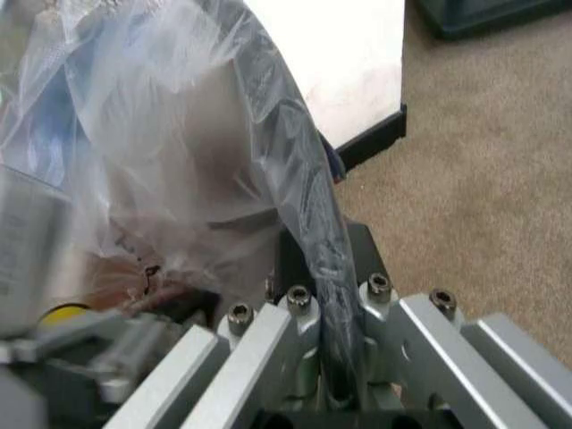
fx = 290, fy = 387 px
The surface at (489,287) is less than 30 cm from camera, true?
No

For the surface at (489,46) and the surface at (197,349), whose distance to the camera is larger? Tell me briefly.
Probably the surface at (489,46).

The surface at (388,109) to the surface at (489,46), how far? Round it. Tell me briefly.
Looks like 34 cm.

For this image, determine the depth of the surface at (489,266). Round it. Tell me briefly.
Roughly 42 cm from the viewpoint.

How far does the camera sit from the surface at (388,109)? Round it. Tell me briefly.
Approximately 56 cm.

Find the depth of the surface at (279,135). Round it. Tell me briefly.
11 cm.

